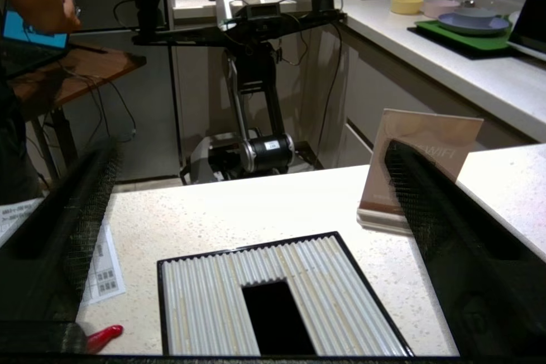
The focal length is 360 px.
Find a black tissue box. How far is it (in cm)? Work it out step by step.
Location: (278, 297)
Edge pixels: (159, 294), (374, 294)
Span in pixels = 374 - 159 = 215 px
Real span ~ 13.2 cm
Distance from the camera = focal length * real span / span in pixels = 360 * 13.2 / 215 = 22.1 cm
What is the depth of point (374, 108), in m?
1.300
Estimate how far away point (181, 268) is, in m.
0.235
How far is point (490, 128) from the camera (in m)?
0.823
